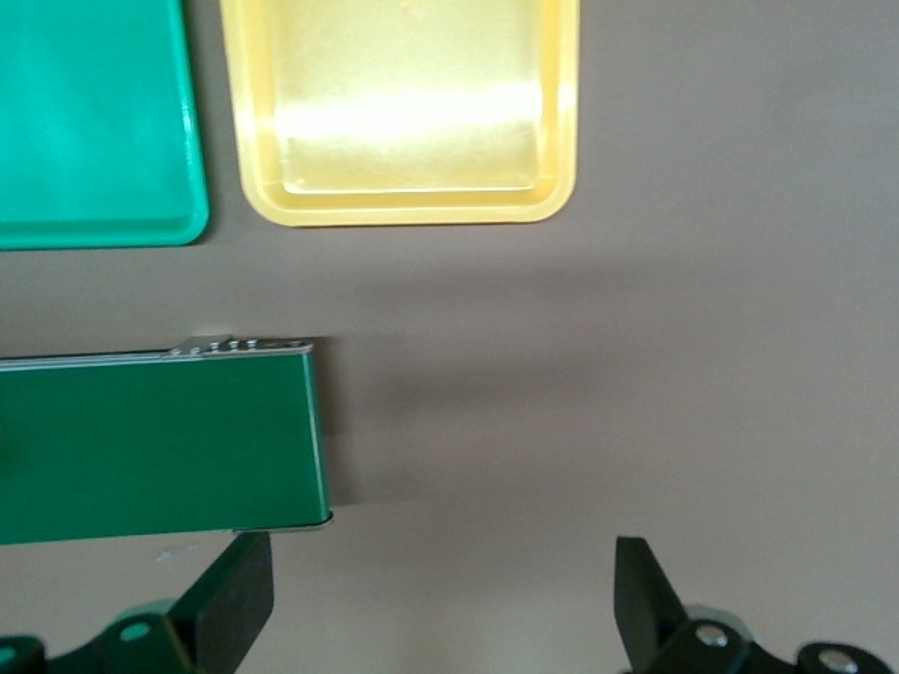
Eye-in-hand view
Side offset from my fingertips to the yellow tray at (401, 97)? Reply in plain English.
Estimate: 56 mm left.
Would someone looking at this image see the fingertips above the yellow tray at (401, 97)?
No.
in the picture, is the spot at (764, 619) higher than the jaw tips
No.
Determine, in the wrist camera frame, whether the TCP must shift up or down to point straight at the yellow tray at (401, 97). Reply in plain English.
Should be up.
